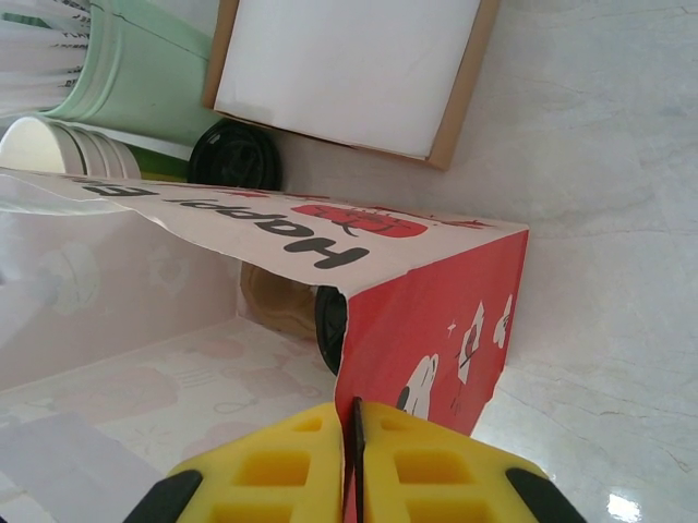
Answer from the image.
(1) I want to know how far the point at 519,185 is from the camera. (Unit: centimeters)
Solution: about 31.0 cm
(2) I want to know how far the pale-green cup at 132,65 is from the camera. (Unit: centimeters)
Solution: about 29.7 cm
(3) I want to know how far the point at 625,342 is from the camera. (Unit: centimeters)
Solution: about 28.9 cm
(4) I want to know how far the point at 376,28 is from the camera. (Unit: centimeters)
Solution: about 30.6 cm
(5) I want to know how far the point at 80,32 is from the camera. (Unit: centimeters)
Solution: about 26.5 cm
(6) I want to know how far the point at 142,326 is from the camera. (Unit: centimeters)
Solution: about 27.3 cm
